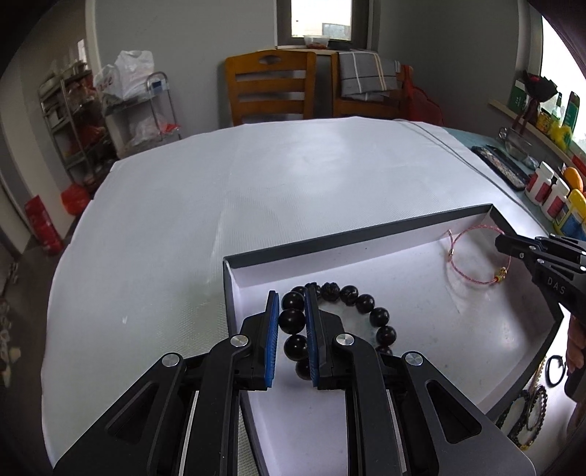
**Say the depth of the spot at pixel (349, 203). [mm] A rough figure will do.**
Approx. 245 mm

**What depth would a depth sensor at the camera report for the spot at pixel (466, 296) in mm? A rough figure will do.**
Approx. 159 mm

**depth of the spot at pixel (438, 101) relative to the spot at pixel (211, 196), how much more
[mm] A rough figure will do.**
Approx. 575 mm

